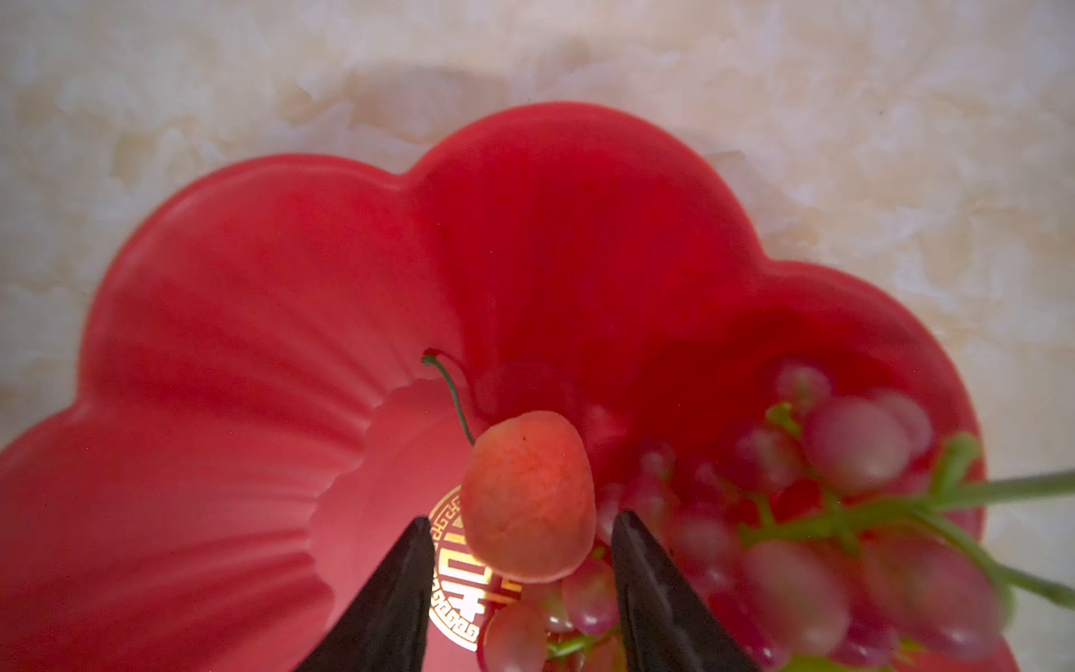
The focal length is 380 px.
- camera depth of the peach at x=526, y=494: 9.8 centimeters.
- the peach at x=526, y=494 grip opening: 3.7 centimeters.
